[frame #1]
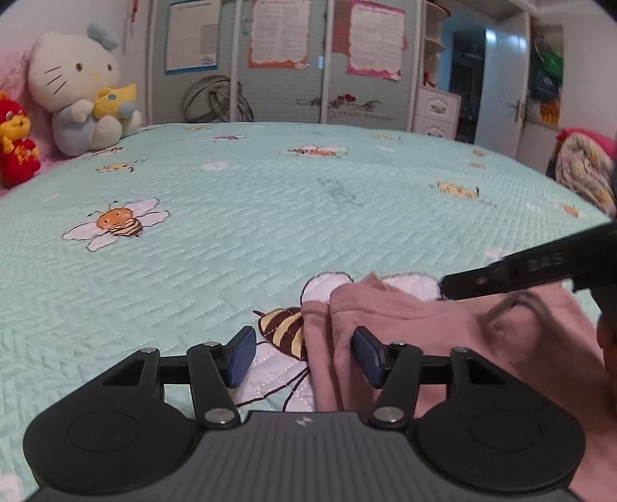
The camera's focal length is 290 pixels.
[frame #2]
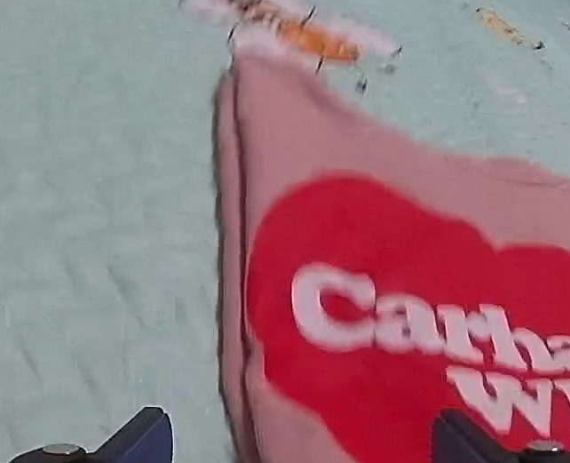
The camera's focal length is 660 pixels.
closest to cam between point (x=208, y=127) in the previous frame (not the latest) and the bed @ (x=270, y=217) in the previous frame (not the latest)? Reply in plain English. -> The nearer one is the bed @ (x=270, y=217) in the previous frame (not the latest).
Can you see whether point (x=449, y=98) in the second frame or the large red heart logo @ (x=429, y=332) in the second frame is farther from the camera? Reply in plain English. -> Point (x=449, y=98) in the second frame is deeper.
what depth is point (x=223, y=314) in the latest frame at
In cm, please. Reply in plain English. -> Maybe 23.0 cm.
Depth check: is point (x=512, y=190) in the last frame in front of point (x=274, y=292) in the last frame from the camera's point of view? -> no
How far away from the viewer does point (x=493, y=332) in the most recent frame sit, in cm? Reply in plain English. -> I'd say 26.3 cm.
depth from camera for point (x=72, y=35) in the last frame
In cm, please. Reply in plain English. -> 33.3 cm, roughly.
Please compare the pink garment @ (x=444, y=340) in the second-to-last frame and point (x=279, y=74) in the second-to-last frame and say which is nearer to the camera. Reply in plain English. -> The pink garment @ (x=444, y=340) in the second-to-last frame, by the look of it.
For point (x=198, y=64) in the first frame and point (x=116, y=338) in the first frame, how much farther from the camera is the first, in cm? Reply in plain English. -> About 153.1 cm further away.
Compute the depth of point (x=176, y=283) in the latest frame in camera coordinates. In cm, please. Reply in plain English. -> Roughly 23.6 cm.
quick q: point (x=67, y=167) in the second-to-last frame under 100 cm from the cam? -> yes
